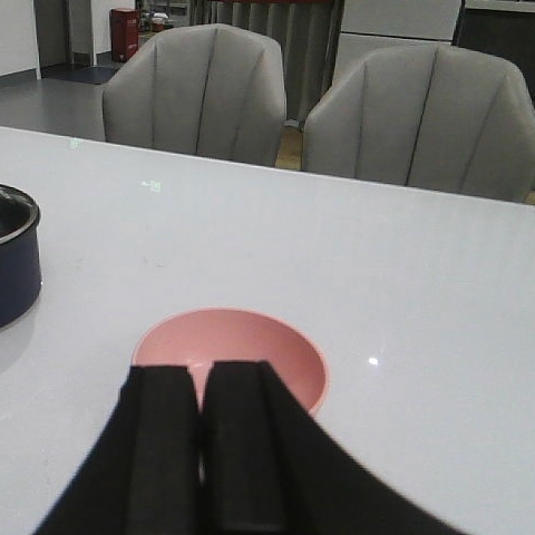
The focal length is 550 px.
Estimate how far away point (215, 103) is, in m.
1.43
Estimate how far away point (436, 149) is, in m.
1.23
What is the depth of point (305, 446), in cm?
7.9
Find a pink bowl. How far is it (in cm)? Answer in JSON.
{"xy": [194, 339], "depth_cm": 43.0}
